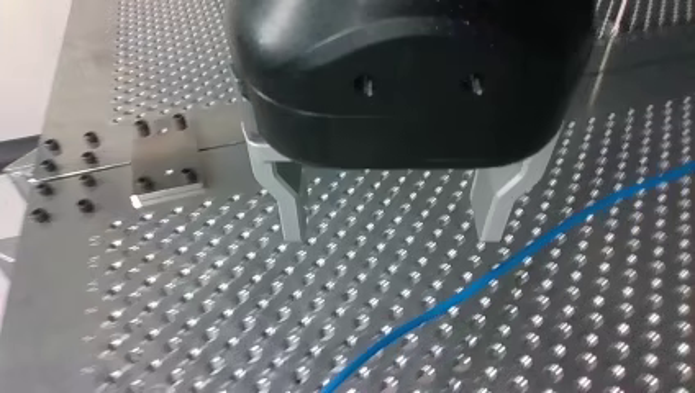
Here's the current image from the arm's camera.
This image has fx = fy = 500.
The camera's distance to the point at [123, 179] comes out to 0.373 m.
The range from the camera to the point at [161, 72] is 0.498 m.
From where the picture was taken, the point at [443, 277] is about 0.297 m away.
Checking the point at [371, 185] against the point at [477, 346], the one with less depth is the point at [477, 346].
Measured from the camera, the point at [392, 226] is 0.330 m away.
